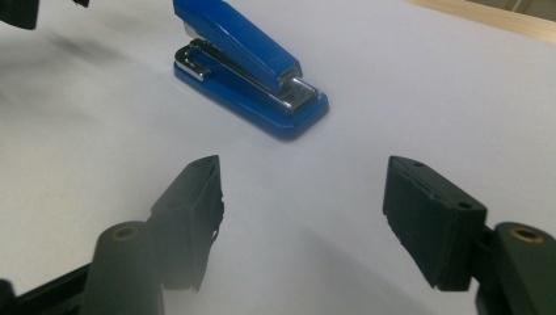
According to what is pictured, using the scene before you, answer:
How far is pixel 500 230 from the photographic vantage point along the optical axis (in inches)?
2.50

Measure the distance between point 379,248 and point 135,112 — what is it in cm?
19.1

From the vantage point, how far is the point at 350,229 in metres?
0.147

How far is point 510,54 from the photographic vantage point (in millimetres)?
241

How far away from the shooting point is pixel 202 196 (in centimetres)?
7.5

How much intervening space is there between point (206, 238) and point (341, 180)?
0.105 meters

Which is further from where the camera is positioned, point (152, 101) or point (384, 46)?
point (384, 46)

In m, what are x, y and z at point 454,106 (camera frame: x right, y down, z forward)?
(0.126, -0.036, 0.202)

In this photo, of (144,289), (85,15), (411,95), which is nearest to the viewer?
(144,289)

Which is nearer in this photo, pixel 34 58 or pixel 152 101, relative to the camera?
pixel 152 101

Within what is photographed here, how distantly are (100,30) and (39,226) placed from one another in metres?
0.234

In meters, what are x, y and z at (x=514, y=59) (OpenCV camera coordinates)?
(0.198, -0.081, 0.236)

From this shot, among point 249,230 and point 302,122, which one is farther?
point 302,122

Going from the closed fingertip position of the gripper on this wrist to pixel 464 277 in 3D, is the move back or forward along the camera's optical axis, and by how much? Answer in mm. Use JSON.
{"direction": "back", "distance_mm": 42}

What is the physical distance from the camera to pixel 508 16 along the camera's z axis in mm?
330

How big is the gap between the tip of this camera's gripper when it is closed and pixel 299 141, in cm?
7.7

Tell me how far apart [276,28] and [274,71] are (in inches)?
5.20

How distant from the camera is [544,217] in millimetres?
146

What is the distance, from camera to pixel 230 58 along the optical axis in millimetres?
207

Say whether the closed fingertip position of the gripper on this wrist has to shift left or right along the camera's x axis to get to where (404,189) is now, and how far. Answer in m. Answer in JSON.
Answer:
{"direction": "right", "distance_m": 0.029}

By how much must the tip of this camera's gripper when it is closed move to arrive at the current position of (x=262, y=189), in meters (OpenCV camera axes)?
(-0.017, 0.012, 0.052)

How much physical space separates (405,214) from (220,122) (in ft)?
0.482

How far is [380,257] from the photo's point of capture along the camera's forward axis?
0.448ft

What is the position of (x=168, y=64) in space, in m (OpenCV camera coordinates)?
(-0.097, -0.082, 0.253)

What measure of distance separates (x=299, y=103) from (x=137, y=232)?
14.2 cm

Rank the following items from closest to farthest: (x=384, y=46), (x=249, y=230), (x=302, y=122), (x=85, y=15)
1. (x=249, y=230)
2. (x=302, y=122)
3. (x=384, y=46)
4. (x=85, y=15)

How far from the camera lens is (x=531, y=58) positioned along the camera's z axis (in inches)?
9.28
